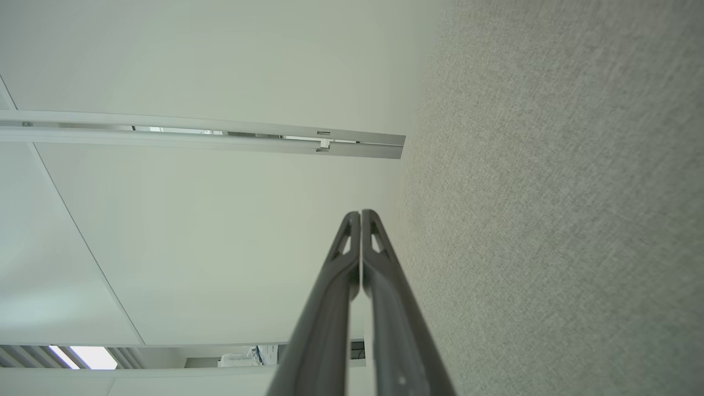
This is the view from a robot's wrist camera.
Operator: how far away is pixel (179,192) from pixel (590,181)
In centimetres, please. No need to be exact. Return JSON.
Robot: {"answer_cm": 93}
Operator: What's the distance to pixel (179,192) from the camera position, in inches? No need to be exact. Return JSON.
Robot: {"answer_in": 32}
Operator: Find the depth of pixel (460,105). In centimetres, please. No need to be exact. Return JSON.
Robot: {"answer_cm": 25}
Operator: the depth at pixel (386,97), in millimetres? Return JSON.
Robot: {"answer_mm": 717}
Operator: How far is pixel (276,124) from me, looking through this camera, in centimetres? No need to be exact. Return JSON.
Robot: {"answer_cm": 74}
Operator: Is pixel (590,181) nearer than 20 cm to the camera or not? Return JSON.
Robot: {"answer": true}
